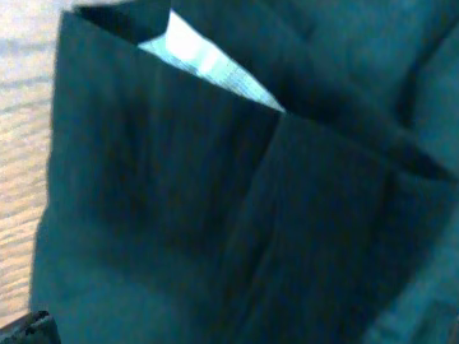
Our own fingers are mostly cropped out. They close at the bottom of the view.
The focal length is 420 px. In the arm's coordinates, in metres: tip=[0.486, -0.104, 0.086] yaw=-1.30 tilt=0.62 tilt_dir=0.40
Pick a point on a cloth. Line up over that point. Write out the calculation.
Cloth: pixel (273, 243)
Where the gripper would land: (271, 297)
Gap right in the picture: about 0.001 m
Gap up in the picture: about 0.023 m
Picture right, in the arm's axes = (cos(yaw), sin(yaw)) = (cos(-1.30), sin(-1.30)) = (0.267, -0.964)
Picture up, in the arm's axes = (-sin(yaw), cos(yaw)) = (0.964, 0.267)
Move = gap right * picture right + gap up * picture up = 0.001 * (0.267, -0.964) + 0.023 * (0.964, 0.267) = (0.022, 0.005) m
Goal = tip + move = (0.486, -0.104) + (0.022, 0.005) = (0.508, -0.099) m
Distance to move = sqrt(0.022^2 + 0.005^2) = 0.023 m
Lined up before moving (within 0.02 m)? 0.023 >= 0.02, so no
